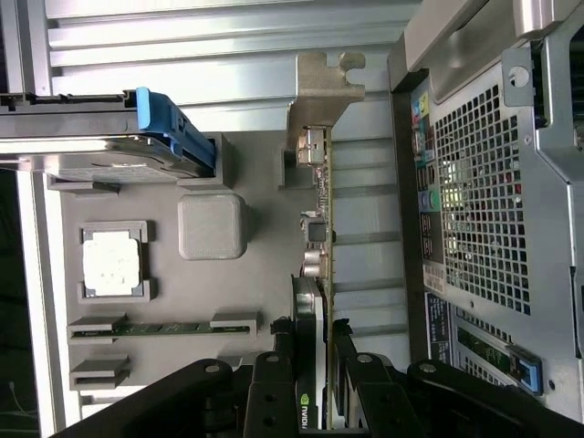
Compute the depth of the spot at (367, 219) in camera coordinates.
[A] 861 mm
[B] 511 mm
[C] 303 mm
[D] 180 mm
Answer: C
Quick one: depth of the spot at (574, 310)?
[A] 83 mm
[B] 137 mm
Answer: B
Estimate the camera's range to the spot at (30, 239).
[A] 559 mm
[B] 300 mm
Answer: B
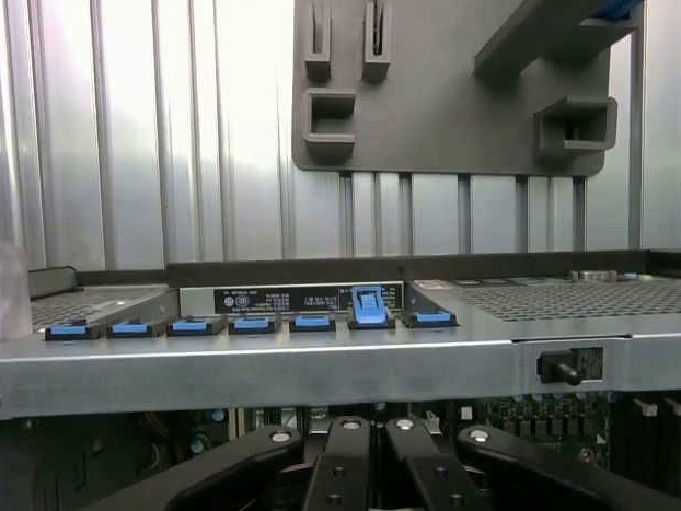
Compute the depth of the spot at (115, 90) in camera coordinates.
[A] 282 mm
[B] 591 mm
[C] 1238 mm
Answer: A
Quick one: depth of the spot at (182, 338)?
[A] 139 mm
[B] 75 mm
Answer: A
Estimate the camera's range to the spot at (207, 277).
[A] 127 mm
[B] 59 mm
[C] 276 mm
Answer: C
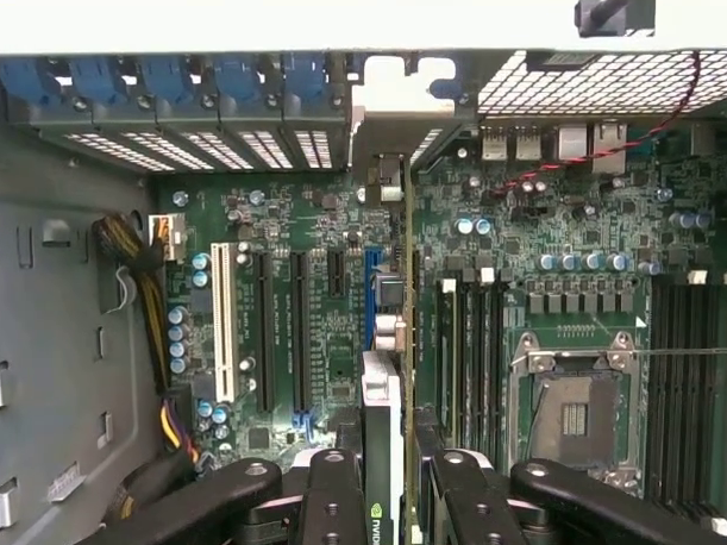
Compute the depth of the spot at (334, 289) in camera coordinates.
[A] 778 mm
[B] 1368 mm
[C] 252 mm
[D] 442 mm
Answer: C
Quick one: depth of the spot at (530, 104)?
[A] 205 mm
[B] 936 mm
[C] 438 mm
Answer: A
Estimate the camera's range to the spot at (80, 289).
[A] 98 mm
[B] 51 mm
[C] 360 mm
[D] 187 mm
Answer: D
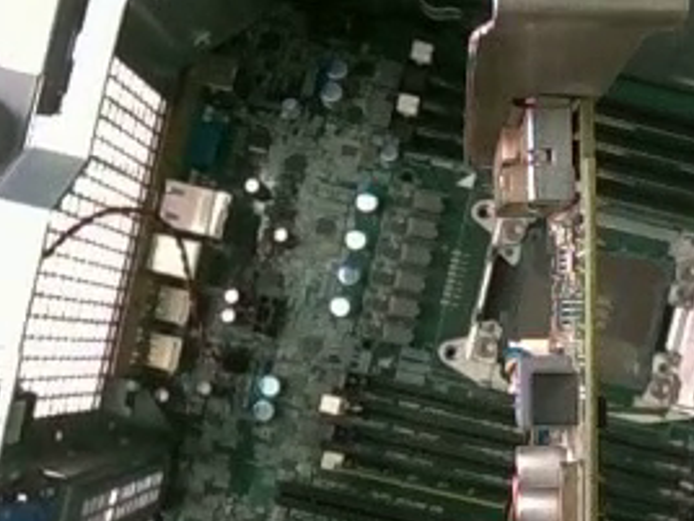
Compute the depth of the spot at (306, 164) in camera coordinates.
[A] 407 mm
[B] 90 mm
[C] 191 mm
[D] 866 mm
Answer: A
Quick one: depth of the spot at (221, 167)?
[A] 645 mm
[B] 409 mm
[C] 1019 mm
[D] 1610 mm
Answer: B
Estimate the camera's range to the spot at (327, 24).
[A] 688 mm
[B] 411 mm
[C] 147 mm
[D] 246 mm
Answer: B
